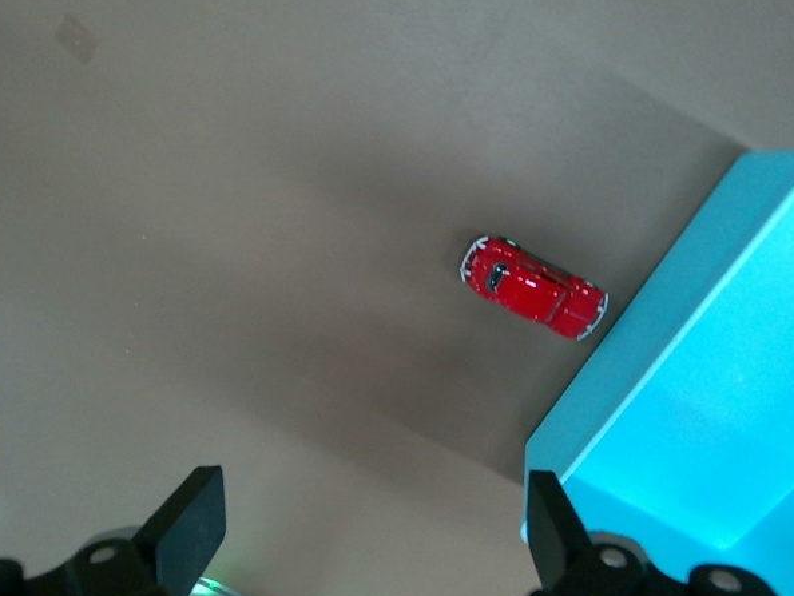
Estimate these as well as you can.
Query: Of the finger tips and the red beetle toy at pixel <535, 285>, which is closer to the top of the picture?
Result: The red beetle toy at pixel <535, 285>.
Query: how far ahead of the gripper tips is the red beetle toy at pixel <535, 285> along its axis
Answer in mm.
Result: 218mm.
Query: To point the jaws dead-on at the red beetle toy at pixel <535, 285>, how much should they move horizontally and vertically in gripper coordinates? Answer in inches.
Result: Right by 3.9in; up by 1.6in.
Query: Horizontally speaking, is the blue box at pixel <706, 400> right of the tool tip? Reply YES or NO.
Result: YES.
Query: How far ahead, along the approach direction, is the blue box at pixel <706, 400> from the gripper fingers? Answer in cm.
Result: 26.1cm.
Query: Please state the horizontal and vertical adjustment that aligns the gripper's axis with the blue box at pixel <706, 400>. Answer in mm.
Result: Right by 258mm; down by 60mm.
